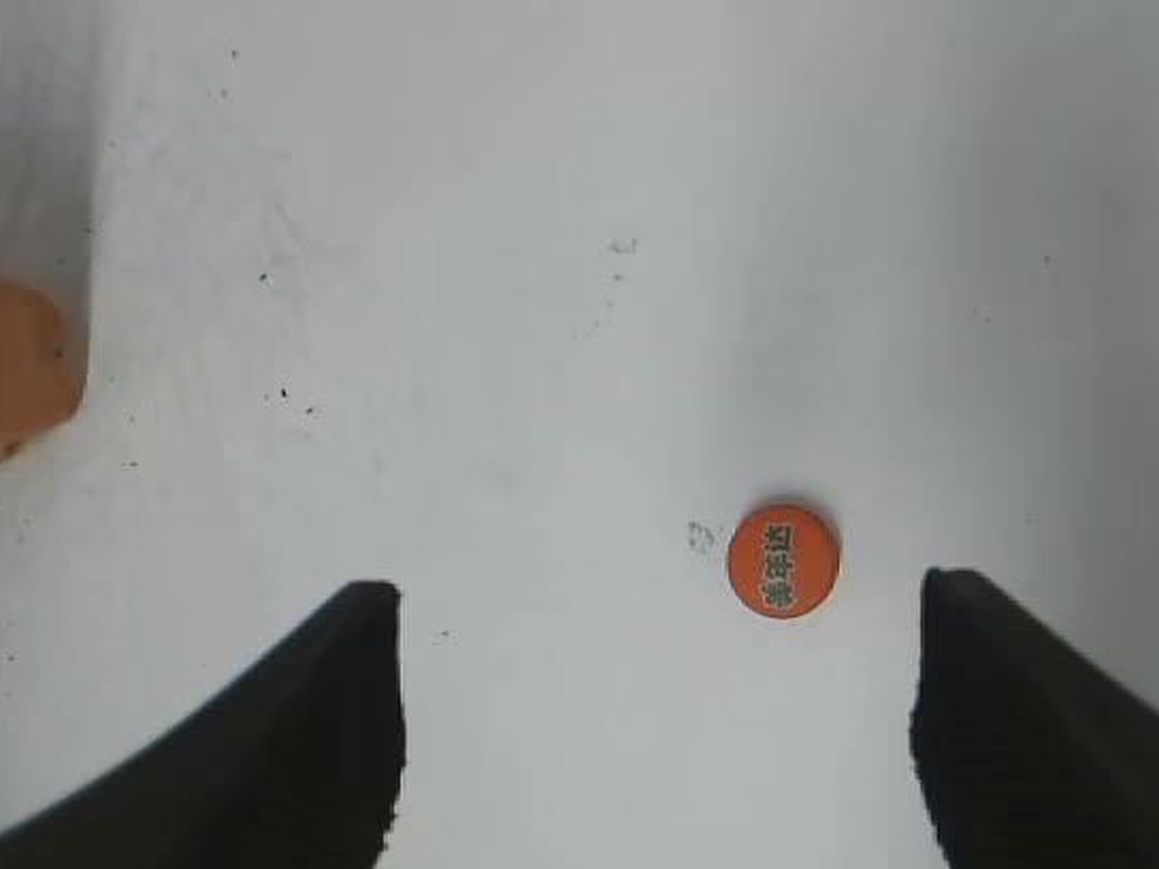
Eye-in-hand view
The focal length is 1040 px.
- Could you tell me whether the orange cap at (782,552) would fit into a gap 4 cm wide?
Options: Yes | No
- Yes
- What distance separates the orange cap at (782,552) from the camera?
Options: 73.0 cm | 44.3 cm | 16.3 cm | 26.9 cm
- 26.9 cm
